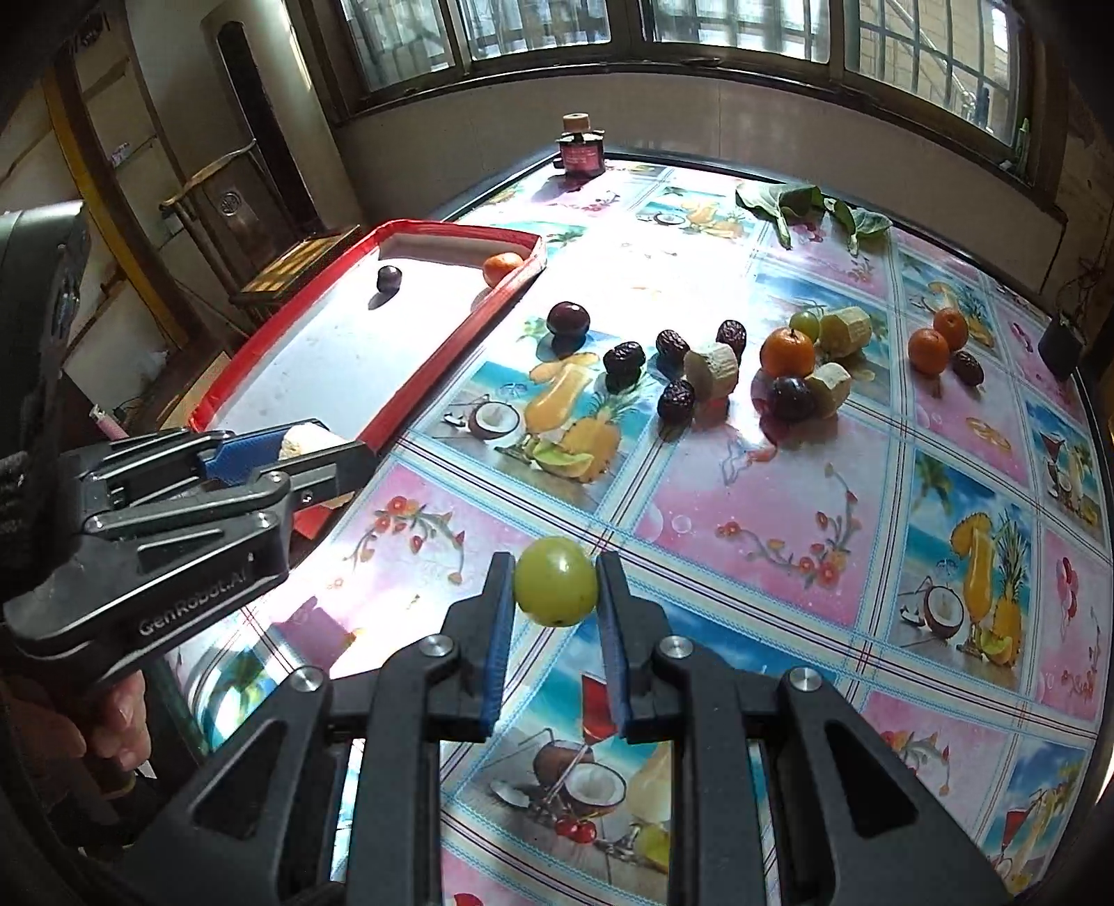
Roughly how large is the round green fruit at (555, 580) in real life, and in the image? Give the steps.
Real span: about 2.4 cm
Opposite edges: (555, 536), (555, 626)
Span in pixels = 626 - 536 = 90 px
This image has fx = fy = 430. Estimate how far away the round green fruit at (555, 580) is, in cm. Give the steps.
Distance = focal length * real span / span in pixels = 430 * 2.4 / 90 = 11.5 cm
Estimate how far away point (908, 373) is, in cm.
23.1
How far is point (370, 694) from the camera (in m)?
0.067
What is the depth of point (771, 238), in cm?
34.5
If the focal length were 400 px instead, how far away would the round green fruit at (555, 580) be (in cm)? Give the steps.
Distance = focal length * real span / span in pixels = 400 * 2.4 / 90 = 10.7 cm
